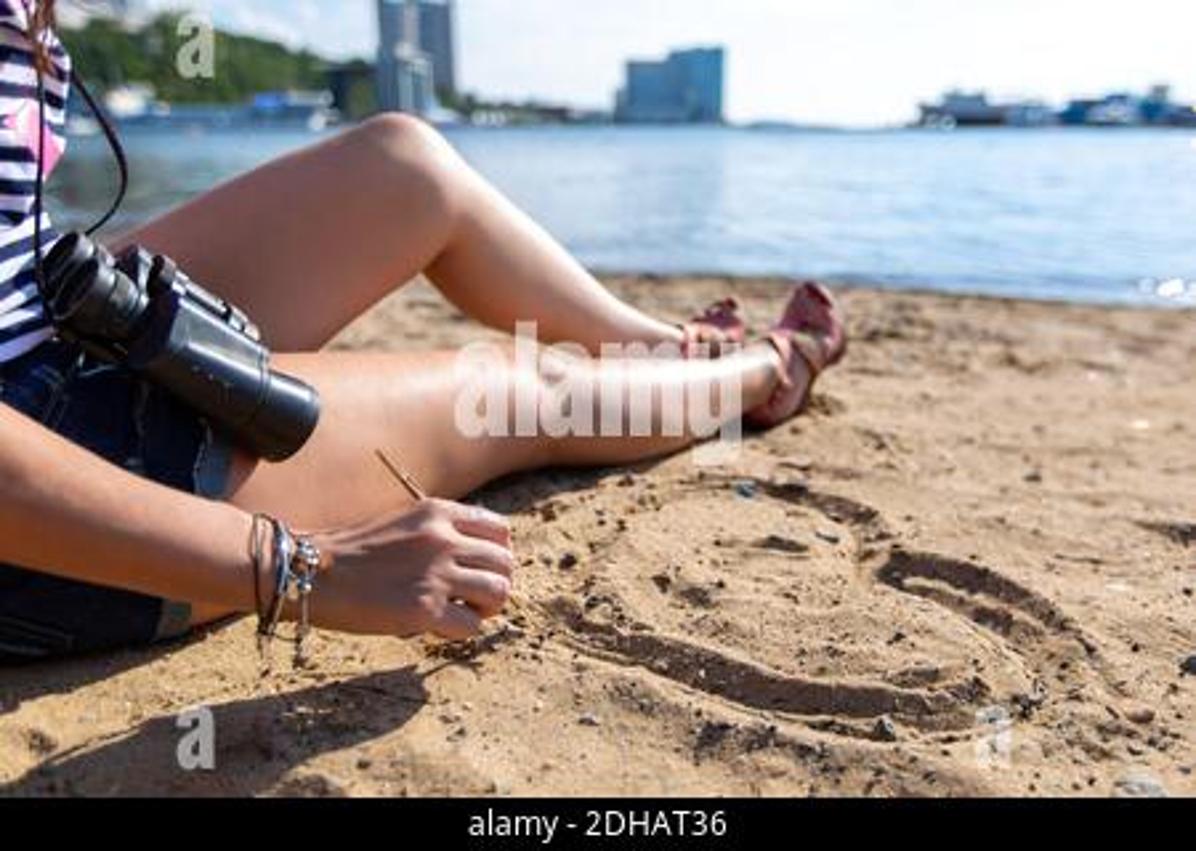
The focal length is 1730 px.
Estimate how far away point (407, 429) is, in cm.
118.3
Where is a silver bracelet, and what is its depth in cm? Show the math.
Location: (291, 589)
Opposite edges: (267, 666), (285, 525)
Size in pixels = sqrt((285 - 267)**2 + (666 - 525)**2) = 142 px
Real size ~ 8.0 cm
Distance from the camera = focal length * real size / size in pixels = 1730 * 8.0 / 142 = 97.5 cm
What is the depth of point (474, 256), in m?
1.347
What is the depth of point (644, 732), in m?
1.024
